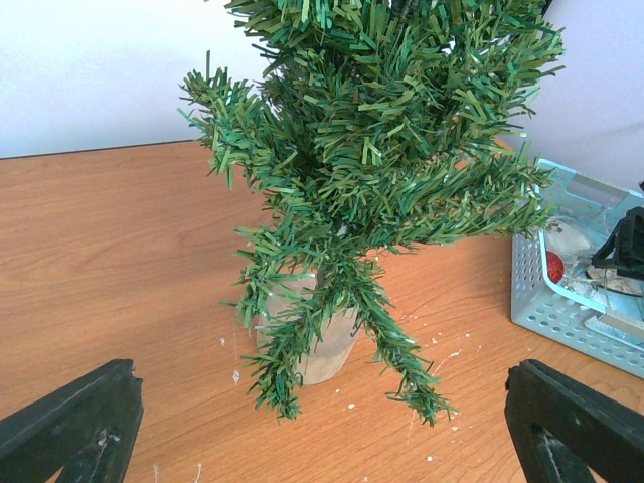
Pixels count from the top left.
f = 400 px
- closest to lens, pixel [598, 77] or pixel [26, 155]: Pixel [26, 155]
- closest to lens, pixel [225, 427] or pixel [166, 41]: Pixel [225, 427]
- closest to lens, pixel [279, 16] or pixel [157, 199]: Pixel [279, 16]
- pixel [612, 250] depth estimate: 50.9 cm
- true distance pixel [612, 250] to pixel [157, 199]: 59.1 cm
